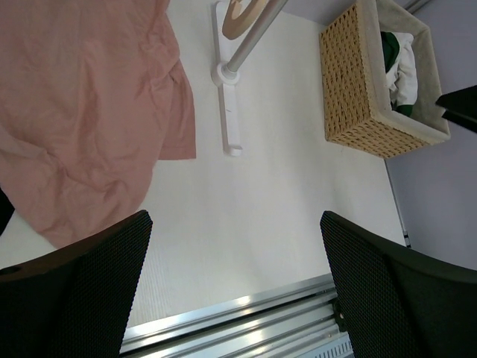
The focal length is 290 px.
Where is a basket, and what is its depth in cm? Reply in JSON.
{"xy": [361, 122], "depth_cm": 66.6}
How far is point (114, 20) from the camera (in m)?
0.425
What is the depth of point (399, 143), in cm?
75.7
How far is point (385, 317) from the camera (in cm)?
8.5
